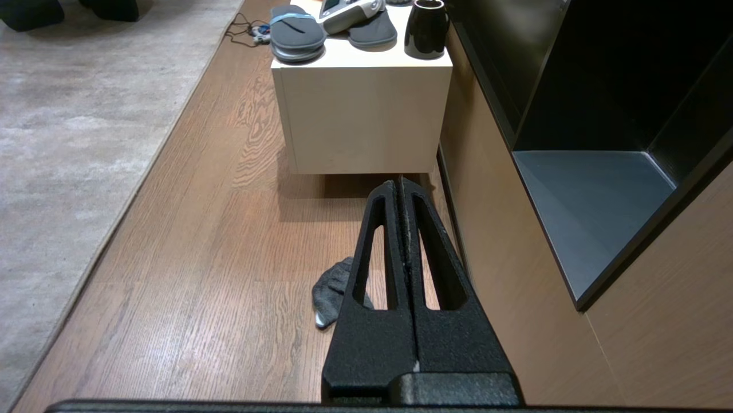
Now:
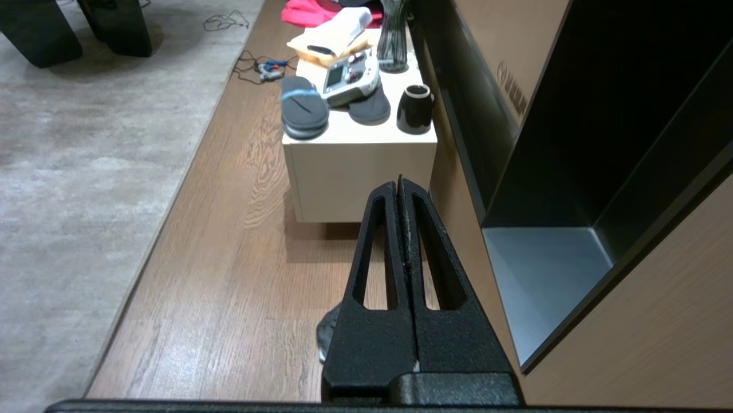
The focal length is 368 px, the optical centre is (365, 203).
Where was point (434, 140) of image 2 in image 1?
[449, 64]
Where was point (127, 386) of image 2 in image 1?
[91, 354]
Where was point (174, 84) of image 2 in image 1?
[162, 46]
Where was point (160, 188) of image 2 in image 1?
[141, 146]
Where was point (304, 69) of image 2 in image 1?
[298, 2]
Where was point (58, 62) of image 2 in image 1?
[38, 26]
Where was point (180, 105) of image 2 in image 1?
[166, 67]
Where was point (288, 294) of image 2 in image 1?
[280, 254]
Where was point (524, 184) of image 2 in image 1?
[567, 87]
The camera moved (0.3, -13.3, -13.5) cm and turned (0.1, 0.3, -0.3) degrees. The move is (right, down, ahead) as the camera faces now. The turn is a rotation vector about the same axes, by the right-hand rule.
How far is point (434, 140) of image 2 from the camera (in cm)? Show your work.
Same point in image 1: (449, 64)
Lens distortion: small
Corrected for the turn = (449, 64) rotated by (-0.1, -0.3, 0.3) degrees = (448, 65)
Disparity in y = 65 - 140 = -75 px
Pixels from centre = 65 - 203 = -138 px
Depth = (focal length · move down - pixels from centre · move ahead) / disparity = (368 · (-13.3) - (-138) · (-13.5)) / (-75) = (-4894.4 - 1863) / (-75) = -6757.4 / (-75) = 90.1 cm
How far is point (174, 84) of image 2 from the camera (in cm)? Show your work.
Same point in image 1: (162, 46)
Lens distortion: small
Corrected for the turn = (162, 46) rotated by (-0.1, -0.3, 0.3) degrees = (160, 45)
Disparity in y = 45 - 84 = -39 px
Pixels from centre = 45 - 203 = -158 px
Depth = (focal length · move down - pixels from centre · move ahead) / disparity = (368 · (-13.3) - (-158) · (-13.5)) / (-39) = (-4894.4 - 2133) / (-39) = -7027.4 / (-39) = 180.2 cm
